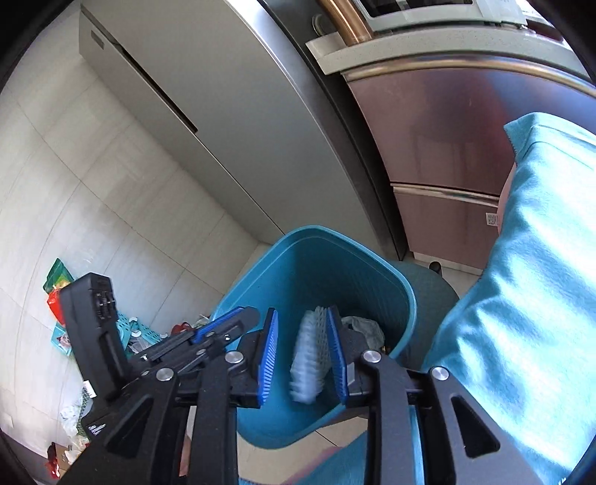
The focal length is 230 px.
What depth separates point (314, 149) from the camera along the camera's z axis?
0.48m

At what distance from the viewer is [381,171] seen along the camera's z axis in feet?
1.88

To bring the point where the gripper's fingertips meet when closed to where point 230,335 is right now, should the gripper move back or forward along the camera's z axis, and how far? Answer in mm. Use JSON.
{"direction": "forward", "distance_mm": 40}

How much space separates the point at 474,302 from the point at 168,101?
36.24 inches

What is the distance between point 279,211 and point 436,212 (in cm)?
58.3

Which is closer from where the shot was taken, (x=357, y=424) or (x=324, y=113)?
(x=324, y=113)

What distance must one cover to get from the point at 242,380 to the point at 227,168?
0.85 m

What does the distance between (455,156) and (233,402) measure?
53.3 cm

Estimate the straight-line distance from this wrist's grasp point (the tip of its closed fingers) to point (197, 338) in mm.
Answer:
105

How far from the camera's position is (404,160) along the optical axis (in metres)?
0.47

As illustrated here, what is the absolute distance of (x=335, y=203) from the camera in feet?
2.08

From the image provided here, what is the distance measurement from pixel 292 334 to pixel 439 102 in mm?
486

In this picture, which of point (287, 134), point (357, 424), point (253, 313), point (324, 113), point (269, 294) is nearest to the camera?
point (253, 313)

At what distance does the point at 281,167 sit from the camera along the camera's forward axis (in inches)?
24.28

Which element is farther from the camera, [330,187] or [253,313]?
[330,187]

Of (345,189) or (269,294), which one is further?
(345,189)

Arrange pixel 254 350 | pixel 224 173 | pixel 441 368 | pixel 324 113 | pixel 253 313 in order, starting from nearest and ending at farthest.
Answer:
pixel 441 368 → pixel 254 350 → pixel 253 313 → pixel 324 113 → pixel 224 173

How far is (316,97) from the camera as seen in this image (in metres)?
0.38

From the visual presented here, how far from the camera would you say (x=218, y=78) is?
390mm

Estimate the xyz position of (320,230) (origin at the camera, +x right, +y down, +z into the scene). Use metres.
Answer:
(0.022, -0.031, 0.245)

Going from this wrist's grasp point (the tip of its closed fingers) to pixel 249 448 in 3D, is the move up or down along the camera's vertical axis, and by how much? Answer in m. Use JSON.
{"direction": "down", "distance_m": 0.769}

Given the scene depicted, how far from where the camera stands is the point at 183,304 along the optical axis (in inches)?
48.62

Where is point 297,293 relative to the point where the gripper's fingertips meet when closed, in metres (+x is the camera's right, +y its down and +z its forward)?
(-0.004, 0.011, 0.186)

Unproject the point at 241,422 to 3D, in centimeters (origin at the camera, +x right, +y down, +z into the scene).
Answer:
(-5.0, 14.1, 15.7)

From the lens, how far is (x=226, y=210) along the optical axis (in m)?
1.26

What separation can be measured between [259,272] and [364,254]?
0.13 meters

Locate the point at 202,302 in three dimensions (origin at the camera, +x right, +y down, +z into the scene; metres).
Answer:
(-0.603, 0.271, 1.320)
